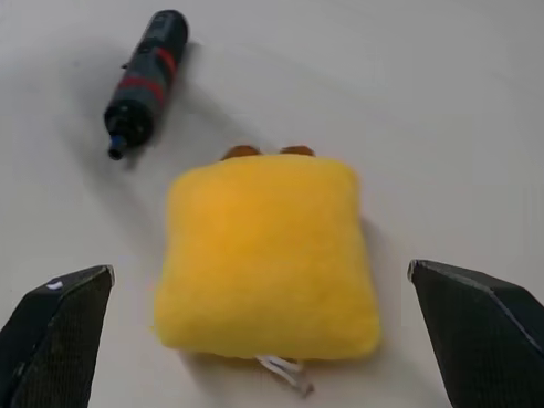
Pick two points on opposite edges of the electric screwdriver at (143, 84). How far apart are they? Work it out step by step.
Physical size ≈ 3.6 cm
Edges: (122, 75), (170, 95)
Size in the image = √((170 − 122)² + (95 − 75)²) = 52 px
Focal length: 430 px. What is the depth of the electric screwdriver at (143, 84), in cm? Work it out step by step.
Distance from the camera = focal length × physical size ÷ size in the image = 430 × 3.6 ÷ 52 = 29.8 cm
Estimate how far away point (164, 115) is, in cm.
31.3
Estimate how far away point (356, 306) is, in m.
0.156
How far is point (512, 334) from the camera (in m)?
0.067
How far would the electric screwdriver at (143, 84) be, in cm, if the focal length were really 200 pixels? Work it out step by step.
Distance from the camera = focal length × physical size ÷ size in the image = 200 × 3.6 ÷ 52 = 13.8 cm
